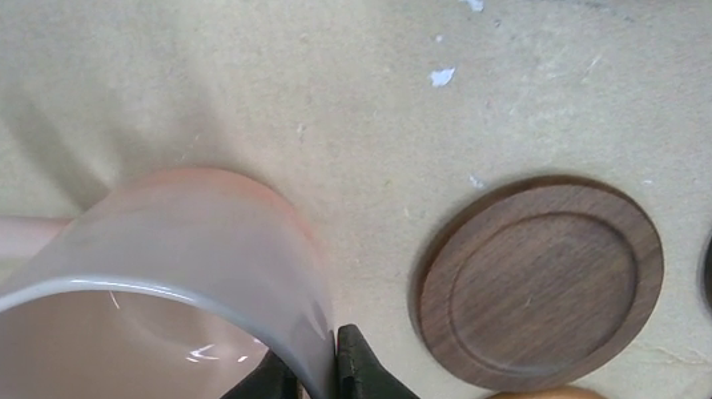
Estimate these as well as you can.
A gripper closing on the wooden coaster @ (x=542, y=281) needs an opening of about 9 cm.
